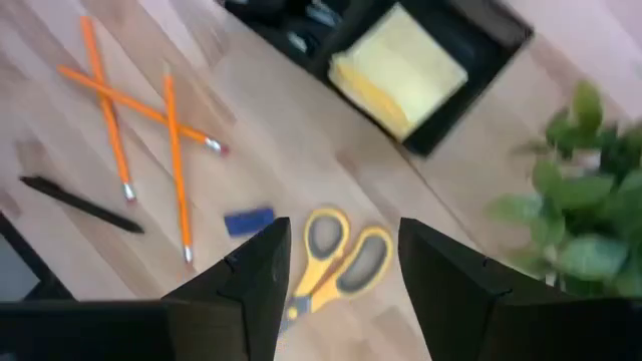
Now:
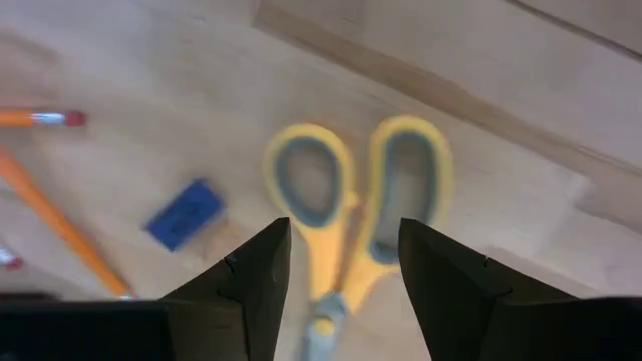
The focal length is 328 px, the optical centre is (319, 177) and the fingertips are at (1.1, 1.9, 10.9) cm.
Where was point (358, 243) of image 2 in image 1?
[332, 276]
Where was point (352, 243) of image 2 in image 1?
[329, 275]
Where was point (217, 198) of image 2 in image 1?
[273, 220]
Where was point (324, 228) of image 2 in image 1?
[320, 261]
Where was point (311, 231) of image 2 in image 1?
[313, 260]
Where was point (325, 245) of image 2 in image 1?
[316, 270]
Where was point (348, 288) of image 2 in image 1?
[316, 297]
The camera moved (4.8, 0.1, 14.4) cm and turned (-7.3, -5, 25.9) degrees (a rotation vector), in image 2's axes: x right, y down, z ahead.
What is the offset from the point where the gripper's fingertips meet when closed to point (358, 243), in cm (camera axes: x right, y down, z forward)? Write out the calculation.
Match in image 1: (332, 276)
Lens distortion: small
Without the rotation = (332, 276) rotated by (7.3, 5, -25.9) degrees = (391, 213)
Shift in x = 391 − 358 = 33 px
Pixels from centre = 391 − 319 = 72 px
Depth = (focal length × move right − pixels from centre × move ahead) ÷ shift = (328 × 4.8 − 72 × 14.4) ÷ 33 = (1574.4 − 1036.8) ÷ 33 = 537.6 ÷ 33 = 16.3 cm
Right of the camera = (x − centre x) × depth ÷ focal length = (358 − 319) × 16.3 ÷ 328 = 1.9 cm
Down from the camera = (y − centre y) × depth ÷ focal length = (243 − 177) × 16.3 ÷ 328 = 3.3 cm
From the fingertips = (right, down, depth) − fingertips = (1.9, 3.3, 16.3) − (1.1, 1.9, 10.9) = (0.8, 1.4, 5.4) cm
Between the fingers? no
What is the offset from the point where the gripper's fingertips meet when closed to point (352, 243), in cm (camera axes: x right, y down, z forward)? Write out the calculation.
Match in image 1: (329, 275)
Lens distortion: small
Without the rotation = (329, 275) rotated by (7.3, 5, -25.9) degrees = (388, 213)
Shift in x = 388 − 352 = 36 px
Pixels from centre = 388 − 319 = 69 px
Depth = (focal length × move right − pixels from centre × move ahead) ÷ shift = (328 × 4.8 − 69 × 14.4) ÷ 36 = (1574.4 − 993.6) ÷ 36 = 580.8 ÷ 36 = 16.1 cm
Right of the camera = (x − centre x) × depth ÷ focal length = (352 − 319) × 16.1 ÷ 328 = 1.6 cm
Down from the camera = (y − centre y) × depth ÷ focal length = (243 − 177) × 16.1 ÷ 328 = 3.2 cm
From the fingertips = (right, down, depth) − fingertips = (1.6, 3.2, 16.1) − (1.1, 1.9, 10.9) = (0.5, 1.3, 5.2) cm
Between the fingers? no
